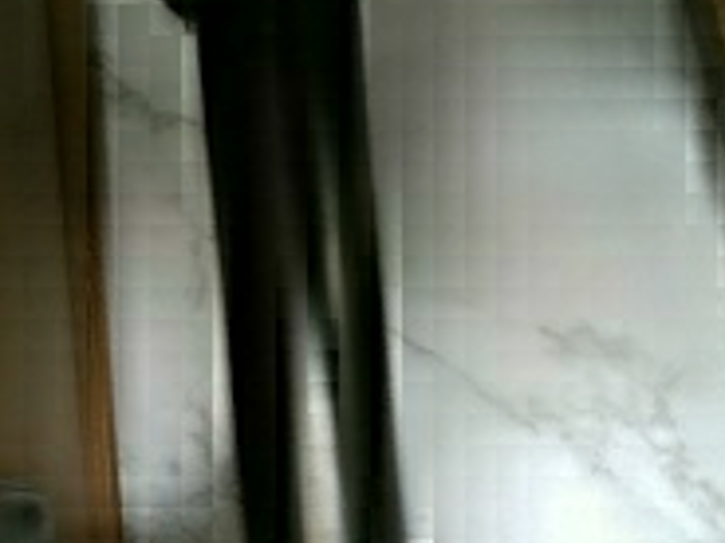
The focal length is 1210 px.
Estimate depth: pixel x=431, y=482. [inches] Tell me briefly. The estimated depth of pixel x=431, y=482 from the camera is 9.2 in.
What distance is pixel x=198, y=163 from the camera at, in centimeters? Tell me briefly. The camera sees pixel x=198, y=163 at a depth of 23.4 cm.
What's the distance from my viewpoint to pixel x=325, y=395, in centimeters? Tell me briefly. Measured from the camera, pixel x=325, y=395 is 14.6 cm away.
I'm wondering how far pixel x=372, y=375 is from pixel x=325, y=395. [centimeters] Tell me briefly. The direct distance between pixel x=325, y=395 and pixel x=372, y=375 works out to 0.7 cm.
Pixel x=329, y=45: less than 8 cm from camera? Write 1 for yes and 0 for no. 0
